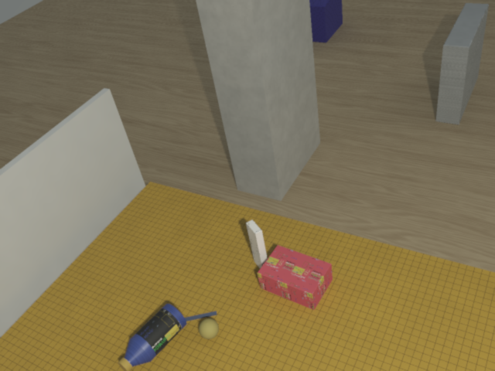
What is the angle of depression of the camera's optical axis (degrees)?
40 deg
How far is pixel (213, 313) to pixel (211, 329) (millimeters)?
72 millimeters
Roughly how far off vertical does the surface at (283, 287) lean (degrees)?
1 deg
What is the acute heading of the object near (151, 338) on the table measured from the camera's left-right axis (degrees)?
50 deg
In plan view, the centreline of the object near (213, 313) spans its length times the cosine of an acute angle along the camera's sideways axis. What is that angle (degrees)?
8 deg
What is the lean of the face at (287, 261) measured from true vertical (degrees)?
90 deg
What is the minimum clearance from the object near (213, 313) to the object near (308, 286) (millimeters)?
113 millimeters
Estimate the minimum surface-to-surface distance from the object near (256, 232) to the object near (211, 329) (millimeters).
174 millimeters
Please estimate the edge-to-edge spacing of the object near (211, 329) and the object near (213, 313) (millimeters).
29 millimeters
